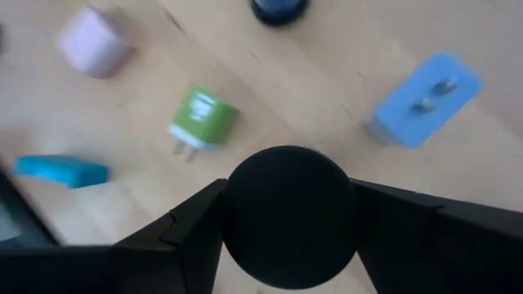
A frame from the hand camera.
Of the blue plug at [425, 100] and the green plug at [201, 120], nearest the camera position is the blue plug.
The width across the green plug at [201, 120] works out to 0.04 meters.
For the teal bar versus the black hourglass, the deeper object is the teal bar.
